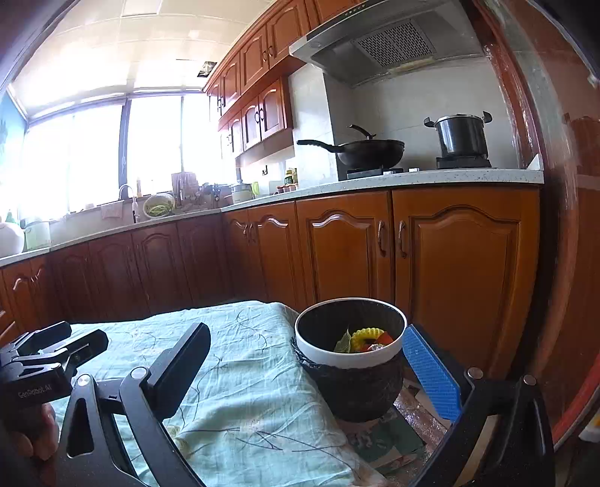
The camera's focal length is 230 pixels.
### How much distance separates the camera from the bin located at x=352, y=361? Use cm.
30.2 cm.

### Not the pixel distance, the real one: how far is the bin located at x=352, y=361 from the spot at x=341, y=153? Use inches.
34.7 in.

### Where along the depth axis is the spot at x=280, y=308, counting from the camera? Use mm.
553 mm.

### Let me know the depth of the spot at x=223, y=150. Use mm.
2082 mm.

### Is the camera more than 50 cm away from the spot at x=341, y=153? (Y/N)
Y.

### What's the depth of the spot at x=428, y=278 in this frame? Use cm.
62.0 cm.

